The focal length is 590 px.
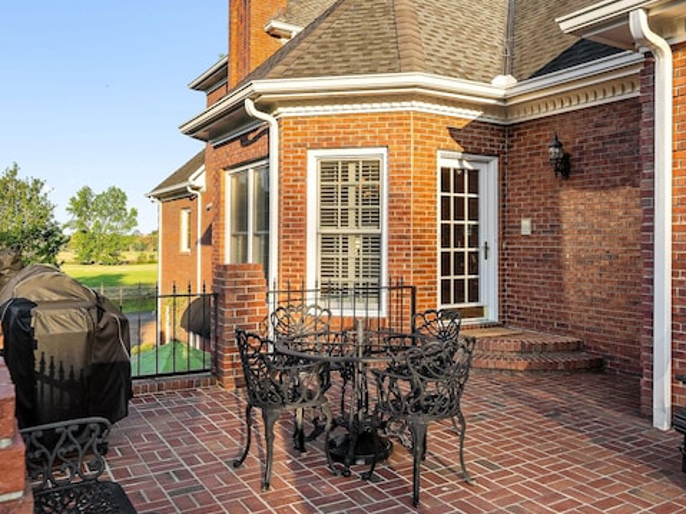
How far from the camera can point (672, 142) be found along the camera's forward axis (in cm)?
469

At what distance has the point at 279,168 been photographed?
801 cm

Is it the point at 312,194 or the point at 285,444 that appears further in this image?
the point at 312,194

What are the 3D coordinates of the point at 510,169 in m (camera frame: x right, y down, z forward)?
(2.38, -1.24, 8.14)

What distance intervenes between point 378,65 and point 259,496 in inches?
225

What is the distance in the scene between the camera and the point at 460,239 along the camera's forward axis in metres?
8.06

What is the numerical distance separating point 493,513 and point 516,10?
29.8ft

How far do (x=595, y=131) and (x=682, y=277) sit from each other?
2.85 meters

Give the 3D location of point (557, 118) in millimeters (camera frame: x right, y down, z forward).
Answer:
(2802, -1813, 7422)

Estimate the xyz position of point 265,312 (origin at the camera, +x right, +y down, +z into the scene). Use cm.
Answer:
(-86, 63, 670)

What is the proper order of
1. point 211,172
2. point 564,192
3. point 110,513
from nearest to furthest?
1. point 110,513
2. point 564,192
3. point 211,172

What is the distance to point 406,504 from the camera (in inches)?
135

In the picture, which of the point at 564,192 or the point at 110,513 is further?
the point at 564,192

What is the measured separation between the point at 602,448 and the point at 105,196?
206ft

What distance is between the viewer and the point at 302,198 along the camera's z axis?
793 centimetres

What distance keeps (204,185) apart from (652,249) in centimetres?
1219

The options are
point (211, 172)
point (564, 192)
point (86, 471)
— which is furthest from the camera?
point (211, 172)

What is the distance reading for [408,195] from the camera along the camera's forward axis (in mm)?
7473

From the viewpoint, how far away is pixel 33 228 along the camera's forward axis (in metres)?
19.9

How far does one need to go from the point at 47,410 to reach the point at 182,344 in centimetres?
1253

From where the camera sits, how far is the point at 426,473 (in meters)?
3.90

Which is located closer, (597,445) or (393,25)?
(597,445)

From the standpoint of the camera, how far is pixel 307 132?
7899 millimetres
